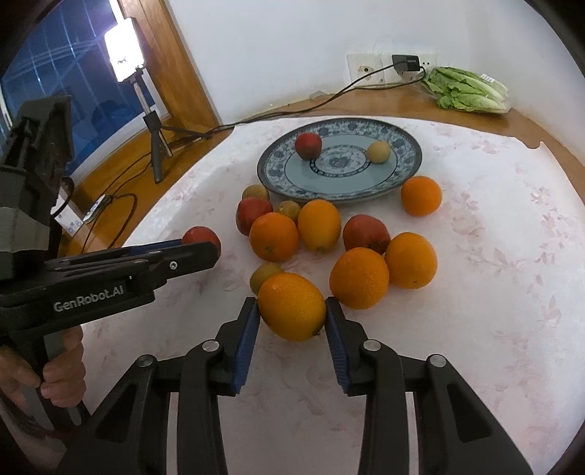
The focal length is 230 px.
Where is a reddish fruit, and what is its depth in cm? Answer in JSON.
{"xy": [251, 208], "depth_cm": 17.4}
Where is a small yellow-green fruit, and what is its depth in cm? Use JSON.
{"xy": [378, 152], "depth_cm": 19.8}
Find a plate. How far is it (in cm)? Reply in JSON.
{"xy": [342, 175], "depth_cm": 21.0}
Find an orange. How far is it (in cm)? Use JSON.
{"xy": [358, 279], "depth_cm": 11.1}
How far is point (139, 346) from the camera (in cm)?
14.7
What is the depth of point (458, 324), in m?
0.105
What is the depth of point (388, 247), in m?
0.128
